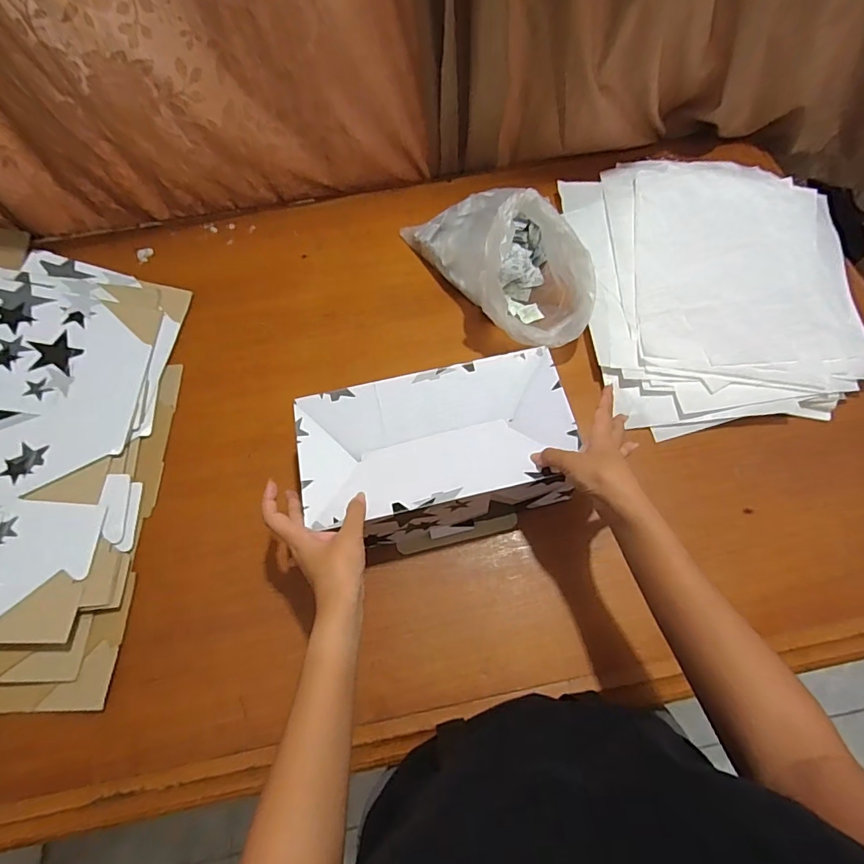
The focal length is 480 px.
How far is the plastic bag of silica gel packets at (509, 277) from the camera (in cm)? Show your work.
Opposite edges: (446, 208), (583, 333)
Physical size ≈ 24.3 cm
Size in the image = √((583 − 446)² + (333 − 208)²) = 185 px
Distance from the camera = focal length × physical size / size in the image = 480 × 24.3 / 185 = 63.0 cm
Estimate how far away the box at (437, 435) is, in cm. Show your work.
Opposite edges: (300, 482), (577, 424)
Physical size ≈ 30.5 cm
Size in the image = √((577 − 300)² + (482 − 424)²) = 283 px
Distance from the camera = focal length × physical size / size in the image = 480 × 30.5 / 283 = 51.7 cm
